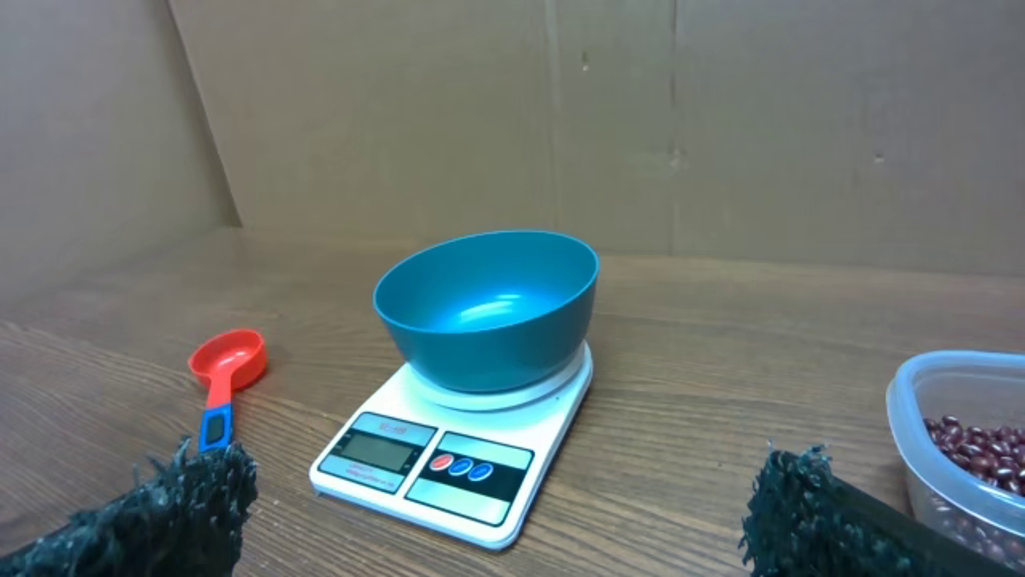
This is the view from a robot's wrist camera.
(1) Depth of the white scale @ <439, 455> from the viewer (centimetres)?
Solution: The depth is 34.1cm.
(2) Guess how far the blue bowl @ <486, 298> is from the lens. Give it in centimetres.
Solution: Somewhere near 46.7cm.
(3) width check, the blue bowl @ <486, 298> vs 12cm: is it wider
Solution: Yes
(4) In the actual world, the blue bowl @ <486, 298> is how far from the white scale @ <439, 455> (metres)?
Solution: About 0.163m, straight-line.
